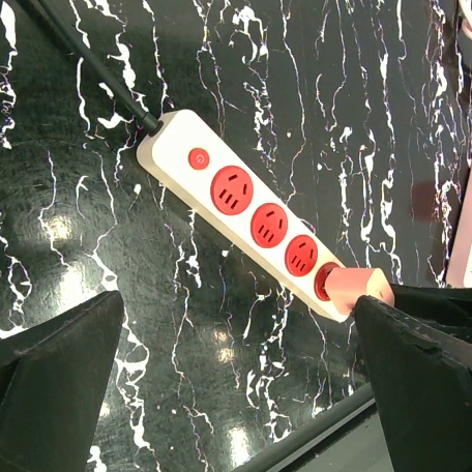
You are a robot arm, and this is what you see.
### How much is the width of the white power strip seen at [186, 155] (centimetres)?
5.0 cm

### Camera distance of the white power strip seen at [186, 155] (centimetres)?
27.5 cm

